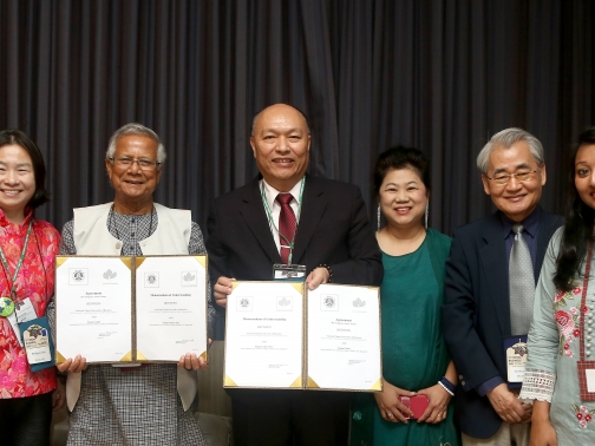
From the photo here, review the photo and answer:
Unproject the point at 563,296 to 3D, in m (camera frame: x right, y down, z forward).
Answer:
(0.79, 0.22, 1.96)

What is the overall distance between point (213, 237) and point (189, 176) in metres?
0.82

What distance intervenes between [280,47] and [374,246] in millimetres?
1267

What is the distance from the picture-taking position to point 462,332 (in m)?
2.22

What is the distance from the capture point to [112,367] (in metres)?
2.24

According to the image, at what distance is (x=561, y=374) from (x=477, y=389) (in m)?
0.34

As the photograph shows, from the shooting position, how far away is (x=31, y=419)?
223cm

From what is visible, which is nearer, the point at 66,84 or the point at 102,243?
the point at 102,243

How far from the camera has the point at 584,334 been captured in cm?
189

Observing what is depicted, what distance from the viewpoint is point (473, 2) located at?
10.8ft

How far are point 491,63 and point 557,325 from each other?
5.79 feet

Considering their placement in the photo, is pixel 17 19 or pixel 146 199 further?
pixel 17 19

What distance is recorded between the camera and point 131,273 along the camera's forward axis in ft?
6.97

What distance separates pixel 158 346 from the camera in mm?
2107

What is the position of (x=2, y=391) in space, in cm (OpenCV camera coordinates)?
(-99, 57, 211)

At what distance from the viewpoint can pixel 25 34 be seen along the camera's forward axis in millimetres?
3077

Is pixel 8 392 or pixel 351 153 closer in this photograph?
pixel 8 392

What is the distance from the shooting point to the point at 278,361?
204cm

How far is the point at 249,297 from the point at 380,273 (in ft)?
1.65

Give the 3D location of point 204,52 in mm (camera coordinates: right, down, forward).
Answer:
(-450, -820, 3168)

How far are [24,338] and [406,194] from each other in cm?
144
